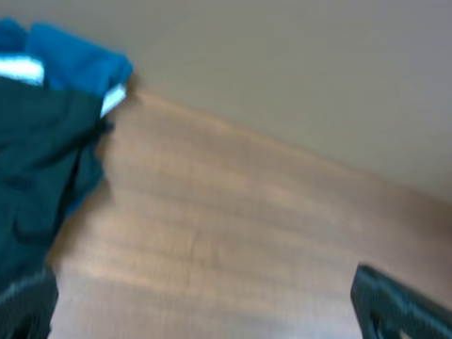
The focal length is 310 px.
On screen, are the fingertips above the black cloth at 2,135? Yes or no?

No.

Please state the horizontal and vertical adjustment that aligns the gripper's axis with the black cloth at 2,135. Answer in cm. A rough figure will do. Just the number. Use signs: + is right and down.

-24, 5

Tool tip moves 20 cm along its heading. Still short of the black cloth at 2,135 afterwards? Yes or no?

Yes.

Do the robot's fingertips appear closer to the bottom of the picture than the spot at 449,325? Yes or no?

No.

